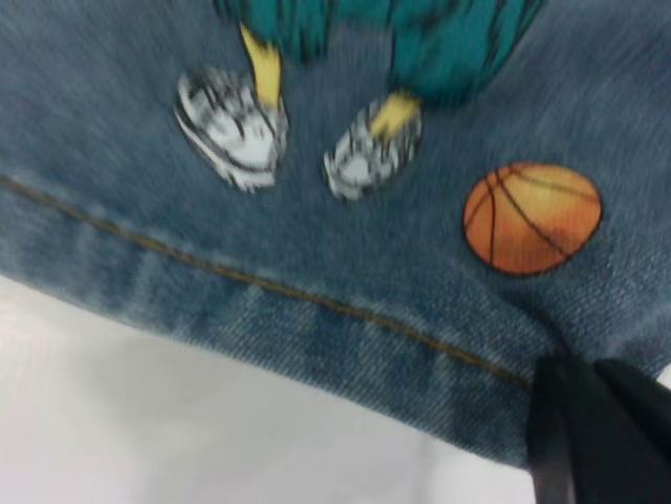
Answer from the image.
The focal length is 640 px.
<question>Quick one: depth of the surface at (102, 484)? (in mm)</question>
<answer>172 millimetres</answer>
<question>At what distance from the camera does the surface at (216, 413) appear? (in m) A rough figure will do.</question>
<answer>0.17 metres</answer>
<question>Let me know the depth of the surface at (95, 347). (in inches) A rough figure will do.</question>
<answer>6 inches</answer>
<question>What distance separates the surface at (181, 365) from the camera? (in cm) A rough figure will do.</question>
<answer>16 centimetres</answer>
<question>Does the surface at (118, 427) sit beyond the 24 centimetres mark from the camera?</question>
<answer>No</answer>
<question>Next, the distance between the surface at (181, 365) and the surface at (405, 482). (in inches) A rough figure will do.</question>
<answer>3 inches</answer>
